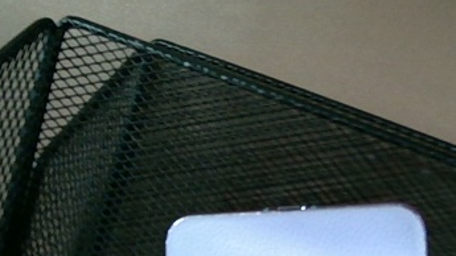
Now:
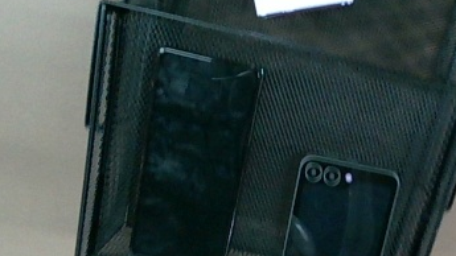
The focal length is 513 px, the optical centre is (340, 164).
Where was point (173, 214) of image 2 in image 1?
out of view
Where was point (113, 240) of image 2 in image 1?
out of view
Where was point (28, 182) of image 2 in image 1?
out of view
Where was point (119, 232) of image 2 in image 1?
out of view
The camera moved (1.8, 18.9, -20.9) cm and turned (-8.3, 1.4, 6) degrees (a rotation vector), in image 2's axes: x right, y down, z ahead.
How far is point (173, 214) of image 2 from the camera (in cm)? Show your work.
Match in image 1: out of view, so can't triangulate
Depth by eye ~ 36.6 cm
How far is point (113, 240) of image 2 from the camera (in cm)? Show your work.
Match in image 1: out of view, so can't triangulate
Depth by eye ~ 39.8 cm
